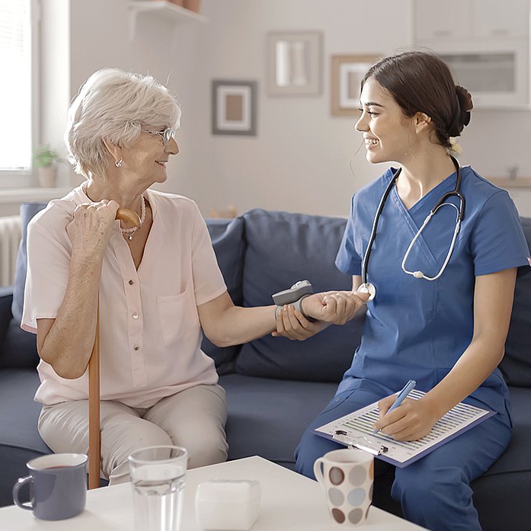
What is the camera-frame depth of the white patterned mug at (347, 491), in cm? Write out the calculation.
Edge pixels: (344, 448), (344, 525)
Actual size across the view ≈ 10.5 cm
Size in the image = 525 - 448 = 77 px
Focal length ≈ 870 px
Depth = focal length · actual size / size in the image = 870 · 10.5 / 77 = 118.6 cm
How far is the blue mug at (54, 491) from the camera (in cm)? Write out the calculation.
Edge pixels: (13, 489), (87, 489)
Actual size across the view ≈ 10.3 cm
Size in the image = 87 - 13 = 74 px
Depth = focal length · actual size / size in the image = 870 · 10.3 / 74 = 121.1 cm
